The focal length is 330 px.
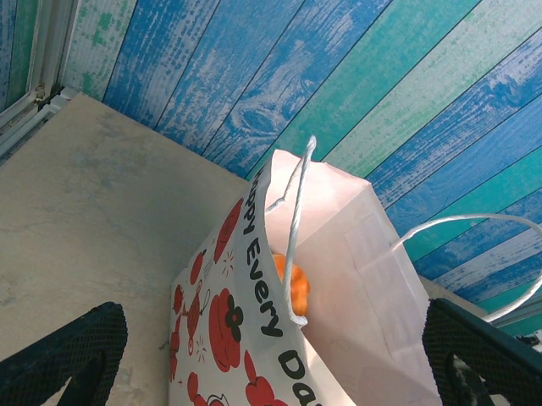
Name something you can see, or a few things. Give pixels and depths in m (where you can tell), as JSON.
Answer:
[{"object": "orange pastry", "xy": [292, 283]}, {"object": "bag", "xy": [339, 279], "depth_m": 0.335}]

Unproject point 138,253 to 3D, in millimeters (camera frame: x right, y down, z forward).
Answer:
(-175, 65, 429)

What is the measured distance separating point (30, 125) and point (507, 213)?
87.6 centimetres

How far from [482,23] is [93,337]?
1.878ft

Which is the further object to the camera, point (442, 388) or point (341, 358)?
point (341, 358)

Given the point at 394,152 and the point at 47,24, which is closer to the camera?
the point at 47,24

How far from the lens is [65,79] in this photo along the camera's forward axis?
1.754ft

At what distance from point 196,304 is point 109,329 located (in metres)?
0.220

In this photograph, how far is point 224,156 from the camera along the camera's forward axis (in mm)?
627

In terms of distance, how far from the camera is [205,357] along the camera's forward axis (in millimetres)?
262

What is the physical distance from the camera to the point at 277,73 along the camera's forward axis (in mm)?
516

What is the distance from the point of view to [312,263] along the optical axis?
0.373 m

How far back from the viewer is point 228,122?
22.77 inches

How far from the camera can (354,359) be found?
0.304m

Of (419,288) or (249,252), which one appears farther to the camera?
(419,288)

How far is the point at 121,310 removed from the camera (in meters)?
0.094

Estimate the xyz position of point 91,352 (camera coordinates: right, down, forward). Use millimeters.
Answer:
(-44, 36, 79)

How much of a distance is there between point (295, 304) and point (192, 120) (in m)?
0.380
